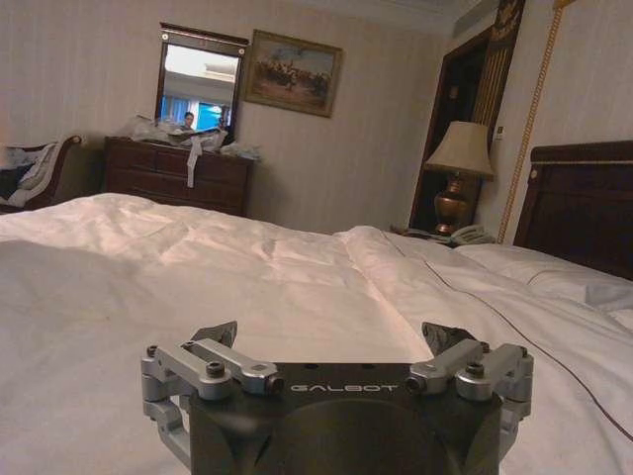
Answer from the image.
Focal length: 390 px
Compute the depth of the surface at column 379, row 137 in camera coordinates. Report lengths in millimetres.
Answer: Approximately 3749 millimetres.
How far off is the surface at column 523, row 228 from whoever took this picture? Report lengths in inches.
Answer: Approximately 80.0 inches.
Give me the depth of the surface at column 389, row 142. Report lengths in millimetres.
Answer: Approximately 3766 millimetres.
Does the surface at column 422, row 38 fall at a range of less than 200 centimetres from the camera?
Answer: No.
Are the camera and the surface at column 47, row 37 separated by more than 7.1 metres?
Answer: No.
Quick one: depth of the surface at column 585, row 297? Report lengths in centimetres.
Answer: Approximately 117.6 centimetres.
